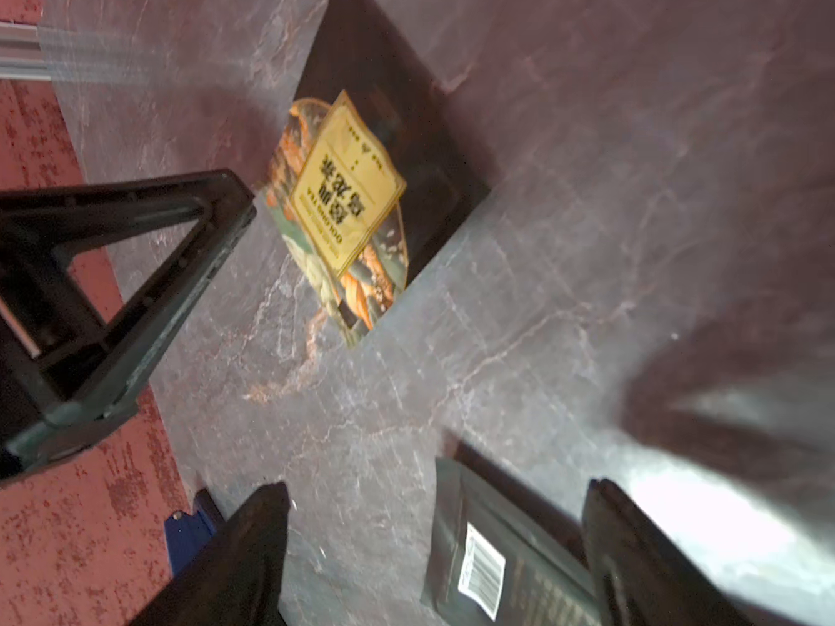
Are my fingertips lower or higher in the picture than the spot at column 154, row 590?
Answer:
Higher
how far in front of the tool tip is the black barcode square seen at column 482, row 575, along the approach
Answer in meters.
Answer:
0.03 m
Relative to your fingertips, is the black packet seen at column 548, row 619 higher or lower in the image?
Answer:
Lower
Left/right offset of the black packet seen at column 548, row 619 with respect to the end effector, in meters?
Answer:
0.04 m to the right
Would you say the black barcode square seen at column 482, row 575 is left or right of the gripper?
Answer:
Right
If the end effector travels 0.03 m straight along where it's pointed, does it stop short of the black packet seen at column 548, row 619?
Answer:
No
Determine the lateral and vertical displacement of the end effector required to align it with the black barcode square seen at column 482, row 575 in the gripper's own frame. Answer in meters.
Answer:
0.02 m to the right, 0.08 m down
